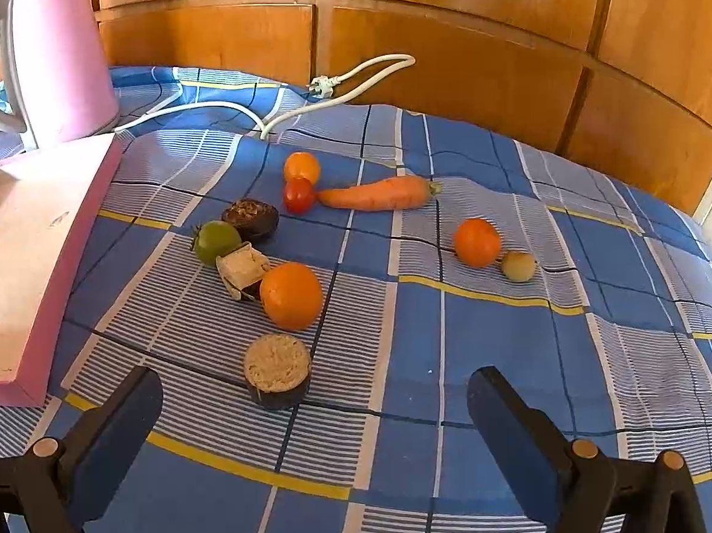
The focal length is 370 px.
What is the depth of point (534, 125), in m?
0.450
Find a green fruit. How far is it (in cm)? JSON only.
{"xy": [216, 243], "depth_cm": 24.2}
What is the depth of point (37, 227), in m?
0.269
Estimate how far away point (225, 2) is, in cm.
42.3
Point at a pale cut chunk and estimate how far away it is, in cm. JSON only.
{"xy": [242, 269], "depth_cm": 22.3}
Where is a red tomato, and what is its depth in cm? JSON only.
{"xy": [299, 194], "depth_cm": 29.9}
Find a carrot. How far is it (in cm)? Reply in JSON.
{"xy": [374, 194], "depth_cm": 31.0}
